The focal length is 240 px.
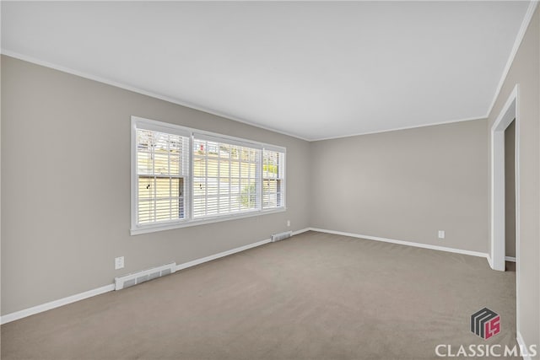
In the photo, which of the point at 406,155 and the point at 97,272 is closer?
the point at 97,272

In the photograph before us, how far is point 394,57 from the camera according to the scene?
228cm

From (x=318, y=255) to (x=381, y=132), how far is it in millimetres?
3078

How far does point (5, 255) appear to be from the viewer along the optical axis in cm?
223

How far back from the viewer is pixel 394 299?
2697mm

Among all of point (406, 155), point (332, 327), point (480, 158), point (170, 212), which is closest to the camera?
point (332, 327)

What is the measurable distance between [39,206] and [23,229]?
0.78 ft

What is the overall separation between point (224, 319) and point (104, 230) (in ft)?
5.79

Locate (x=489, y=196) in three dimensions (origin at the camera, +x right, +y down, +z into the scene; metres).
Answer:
(3.76, 0.29, 4.14)

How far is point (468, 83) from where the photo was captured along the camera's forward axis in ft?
9.51

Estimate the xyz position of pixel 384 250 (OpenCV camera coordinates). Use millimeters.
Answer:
(2166, 1343, 4590)

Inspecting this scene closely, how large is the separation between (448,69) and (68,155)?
4.12 meters

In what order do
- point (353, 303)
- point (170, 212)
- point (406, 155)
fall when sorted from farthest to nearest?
1. point (406, 155)
2. point (170, 212)
3. point (353, 303)

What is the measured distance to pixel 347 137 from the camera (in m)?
5.91

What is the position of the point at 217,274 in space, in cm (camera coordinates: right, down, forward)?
(-74, 132, 340)

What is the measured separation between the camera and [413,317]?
2342mm

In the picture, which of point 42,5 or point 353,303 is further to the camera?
point 353,303

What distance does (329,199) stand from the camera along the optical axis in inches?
244

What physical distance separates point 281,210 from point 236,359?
151 inches

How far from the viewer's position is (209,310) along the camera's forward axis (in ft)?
8.04

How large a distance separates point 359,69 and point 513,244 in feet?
14.0

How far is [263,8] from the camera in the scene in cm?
164

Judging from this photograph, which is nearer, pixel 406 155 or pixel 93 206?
pixel 93 206
